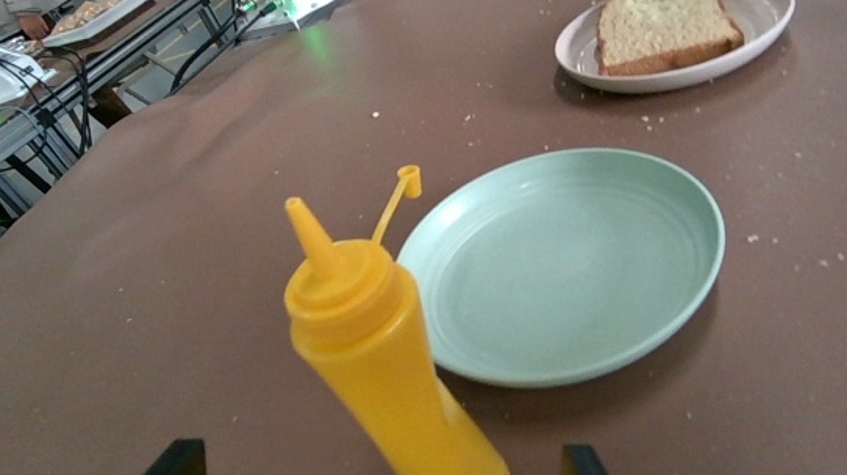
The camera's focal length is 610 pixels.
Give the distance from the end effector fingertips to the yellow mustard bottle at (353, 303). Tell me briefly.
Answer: About 46 millimetres.
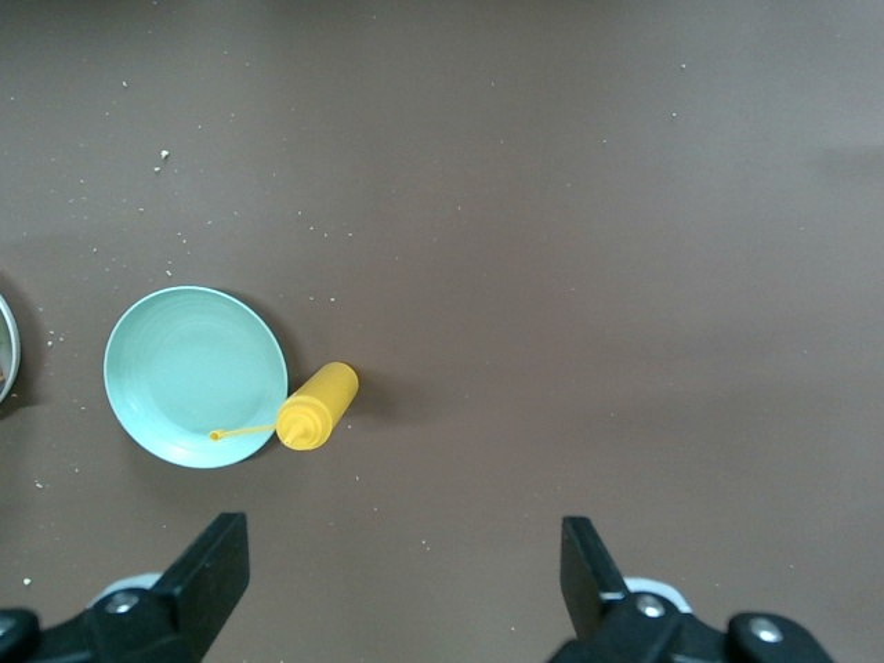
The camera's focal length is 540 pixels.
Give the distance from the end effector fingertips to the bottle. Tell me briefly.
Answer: About 288 millimetres.
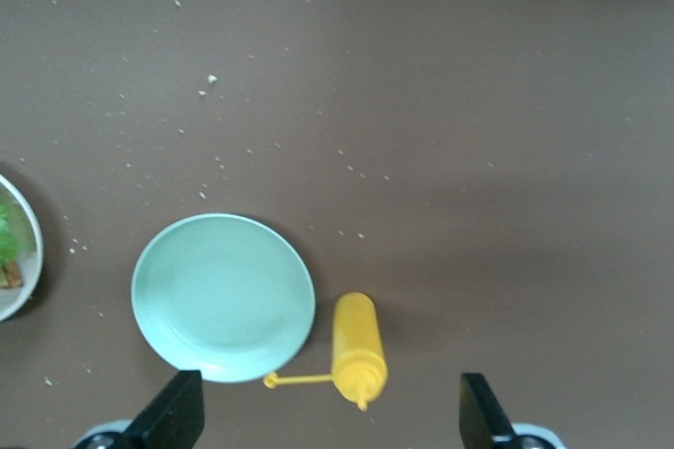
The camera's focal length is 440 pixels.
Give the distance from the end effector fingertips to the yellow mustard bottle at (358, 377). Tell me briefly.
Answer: About 216 millimetres.
